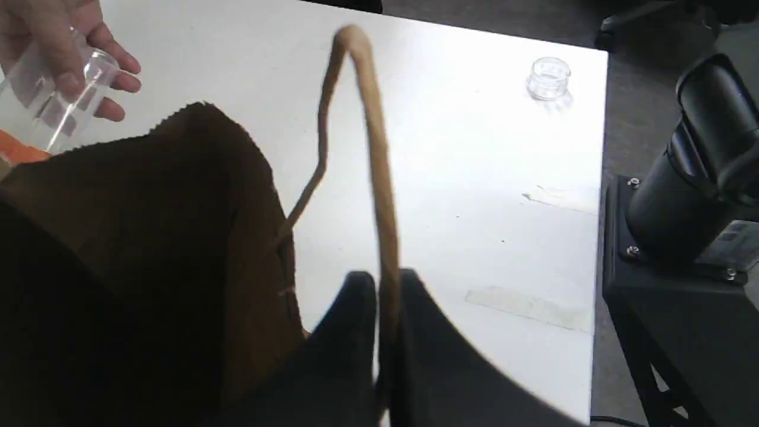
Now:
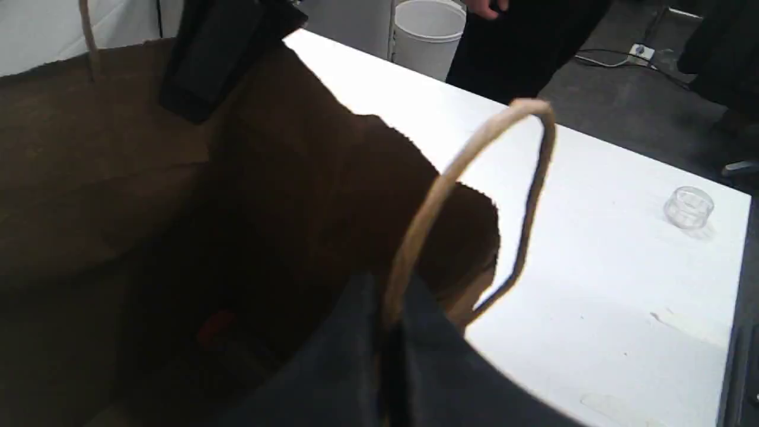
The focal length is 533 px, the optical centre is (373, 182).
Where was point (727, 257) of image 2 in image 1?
[589, 120]
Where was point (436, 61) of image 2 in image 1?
out of view
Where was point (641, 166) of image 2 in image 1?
[500, 46]
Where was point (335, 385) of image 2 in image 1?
on the gripper
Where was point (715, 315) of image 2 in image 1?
[583, 180]
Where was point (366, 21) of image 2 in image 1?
out of view
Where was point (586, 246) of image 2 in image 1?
[455, 142]
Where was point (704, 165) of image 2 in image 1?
[583, 24]
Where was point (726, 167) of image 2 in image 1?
[603, 22]
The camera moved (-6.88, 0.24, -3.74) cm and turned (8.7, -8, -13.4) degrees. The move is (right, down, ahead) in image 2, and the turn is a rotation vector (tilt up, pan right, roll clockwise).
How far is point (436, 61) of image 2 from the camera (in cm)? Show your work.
In image 1: out of view, so can't triangulate
Estimated depth ≈ 187.9 cm
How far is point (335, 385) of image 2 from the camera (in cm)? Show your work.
In image 1: it moves with the camera, so can't triangulate
Estimated depth ≈ 7.1 cm
